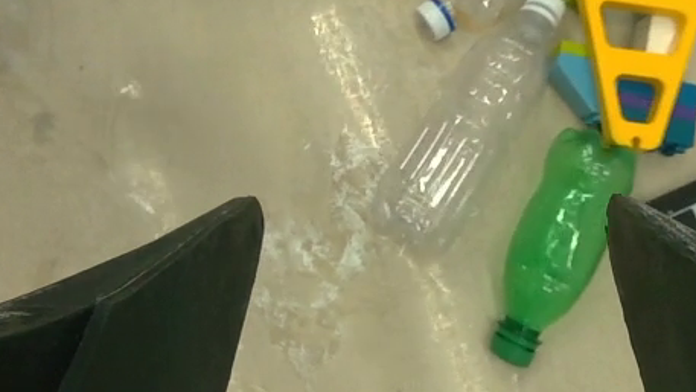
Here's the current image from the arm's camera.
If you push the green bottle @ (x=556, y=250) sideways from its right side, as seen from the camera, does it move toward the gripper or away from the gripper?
toward the gripper
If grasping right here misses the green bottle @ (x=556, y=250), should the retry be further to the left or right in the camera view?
right
